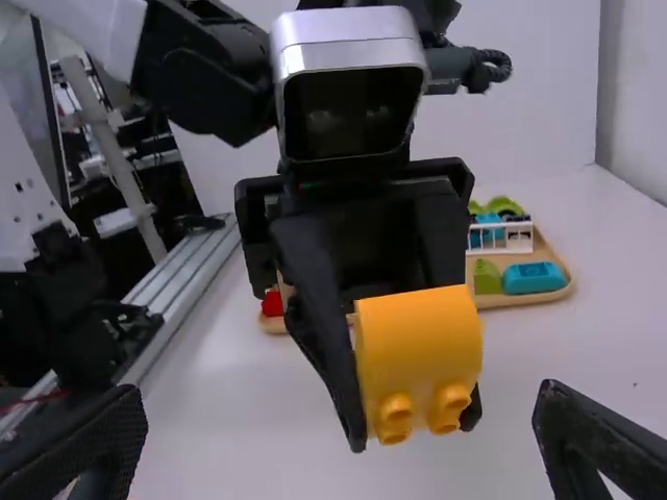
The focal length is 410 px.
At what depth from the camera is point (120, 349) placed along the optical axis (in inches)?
18.15

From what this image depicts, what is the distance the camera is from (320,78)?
110 millimetres

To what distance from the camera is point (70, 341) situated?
39.9cm

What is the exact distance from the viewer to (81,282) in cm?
39.5

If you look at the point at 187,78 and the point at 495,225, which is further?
the point at 495,225

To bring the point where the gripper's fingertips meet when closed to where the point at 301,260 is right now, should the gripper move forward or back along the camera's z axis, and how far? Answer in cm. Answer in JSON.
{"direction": "forward", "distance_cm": 4.8}

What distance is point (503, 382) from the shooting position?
0.366 meters

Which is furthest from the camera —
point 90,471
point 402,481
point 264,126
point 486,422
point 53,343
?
point 53,343

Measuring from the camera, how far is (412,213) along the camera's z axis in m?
0.161

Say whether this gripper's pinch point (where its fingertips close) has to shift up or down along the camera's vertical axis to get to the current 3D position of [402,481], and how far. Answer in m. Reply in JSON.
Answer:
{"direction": "down", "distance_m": 0.137}

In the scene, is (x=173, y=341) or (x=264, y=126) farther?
(x=173, y=341)

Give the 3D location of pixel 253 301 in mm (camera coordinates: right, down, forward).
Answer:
(-119, 69, 602)

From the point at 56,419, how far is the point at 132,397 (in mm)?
401

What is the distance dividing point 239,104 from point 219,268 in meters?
0.547

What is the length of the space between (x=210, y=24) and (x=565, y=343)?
1.297ft

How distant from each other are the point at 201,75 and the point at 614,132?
2.499ft

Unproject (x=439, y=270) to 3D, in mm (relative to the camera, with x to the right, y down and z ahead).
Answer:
(37, 6, 145)

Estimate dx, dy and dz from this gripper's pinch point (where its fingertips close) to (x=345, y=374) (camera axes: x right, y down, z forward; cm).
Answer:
(0.3, 0.2, 3.2)

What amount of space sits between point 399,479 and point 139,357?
0.325 m

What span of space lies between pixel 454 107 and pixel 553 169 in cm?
22.5

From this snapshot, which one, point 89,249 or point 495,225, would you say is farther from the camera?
point 495,225

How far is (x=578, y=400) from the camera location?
79 mm

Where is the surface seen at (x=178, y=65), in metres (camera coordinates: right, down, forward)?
(-0.080, -0.097, 0.207)

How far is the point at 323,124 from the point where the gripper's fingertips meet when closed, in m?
0.083

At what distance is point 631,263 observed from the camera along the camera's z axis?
474mm

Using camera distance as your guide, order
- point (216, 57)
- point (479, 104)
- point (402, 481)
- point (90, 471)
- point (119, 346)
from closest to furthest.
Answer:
point (90, 471), point (216, 57), point (402, 481), point (119, 346), point (479, 104)

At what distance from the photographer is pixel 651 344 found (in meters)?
0.365
